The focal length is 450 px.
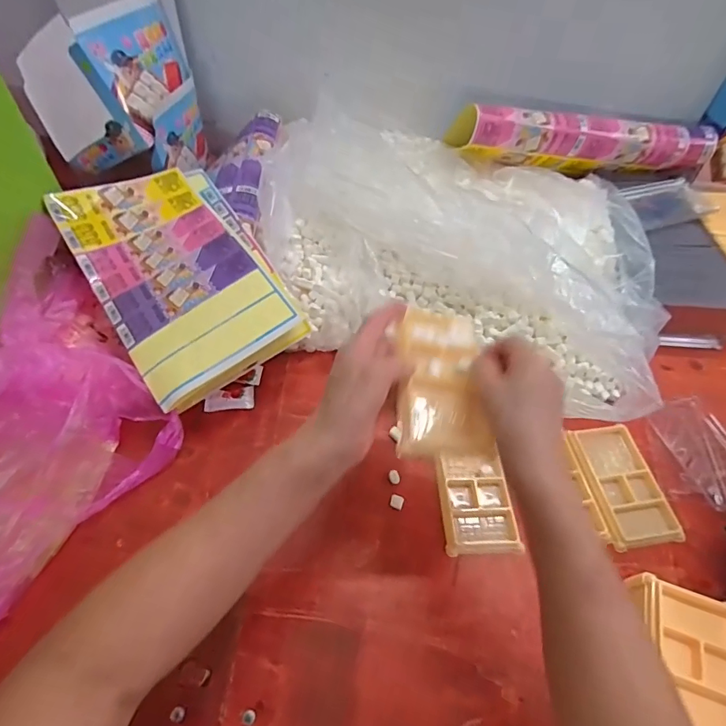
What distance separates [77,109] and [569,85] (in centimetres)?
82.1

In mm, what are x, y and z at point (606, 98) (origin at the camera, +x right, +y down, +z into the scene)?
(441, -479, 821)

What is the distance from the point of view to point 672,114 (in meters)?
0.770

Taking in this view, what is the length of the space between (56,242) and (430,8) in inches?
28.21

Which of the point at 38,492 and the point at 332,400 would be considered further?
the point at 38,492

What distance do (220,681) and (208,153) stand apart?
0.767 meters

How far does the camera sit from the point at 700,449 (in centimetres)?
55.2

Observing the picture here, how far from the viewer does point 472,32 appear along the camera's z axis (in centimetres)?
81.1

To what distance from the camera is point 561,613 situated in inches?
11.79

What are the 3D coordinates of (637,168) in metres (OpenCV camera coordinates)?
(0.448, -0.317, 0.741)

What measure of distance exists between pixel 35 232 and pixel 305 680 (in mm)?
548

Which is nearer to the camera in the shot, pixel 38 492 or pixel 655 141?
pixel 38 492

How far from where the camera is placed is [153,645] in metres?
0.267

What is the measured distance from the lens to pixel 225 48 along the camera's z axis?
69.9 cm

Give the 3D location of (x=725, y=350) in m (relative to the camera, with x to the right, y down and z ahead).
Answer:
(0.514, -0.018, 0.643)

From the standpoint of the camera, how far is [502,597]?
44.0 centimetres

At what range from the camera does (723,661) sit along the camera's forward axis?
386 mm

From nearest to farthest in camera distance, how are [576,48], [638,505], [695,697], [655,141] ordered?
[695,697], [638,505], [655,141], [576,48]

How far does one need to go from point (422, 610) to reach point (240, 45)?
2.658 feet

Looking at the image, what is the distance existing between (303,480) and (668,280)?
662 mm

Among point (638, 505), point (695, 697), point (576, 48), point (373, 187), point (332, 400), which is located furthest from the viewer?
point (576, 48)

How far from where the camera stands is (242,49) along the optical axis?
70.2 centimetres
